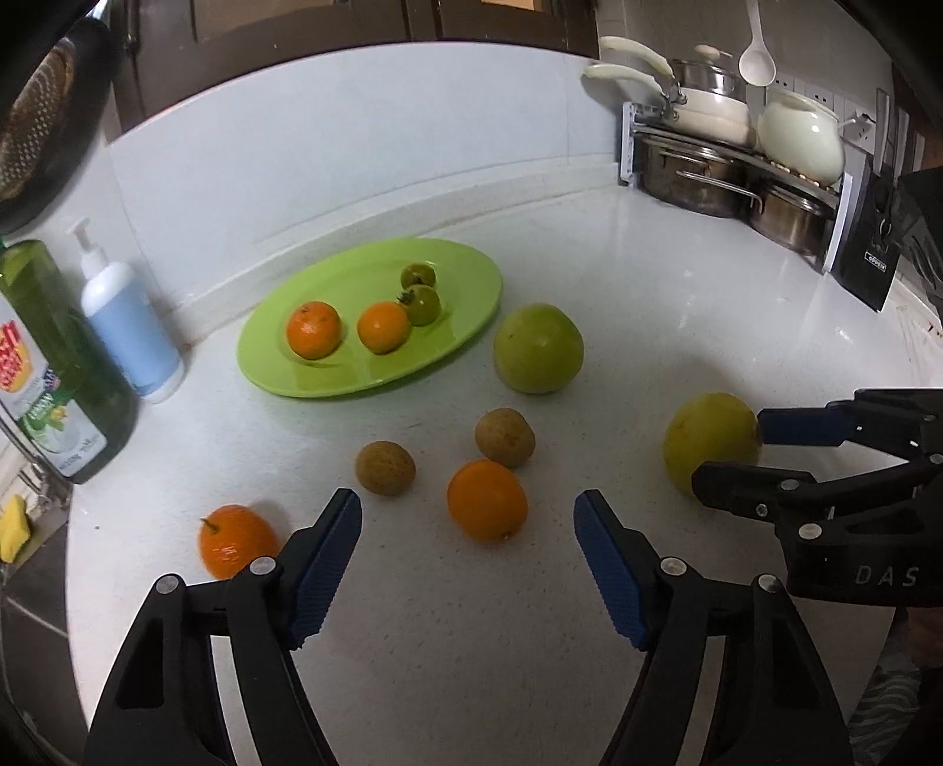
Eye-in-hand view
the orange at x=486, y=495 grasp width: 0.03 m
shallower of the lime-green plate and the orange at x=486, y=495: The orange
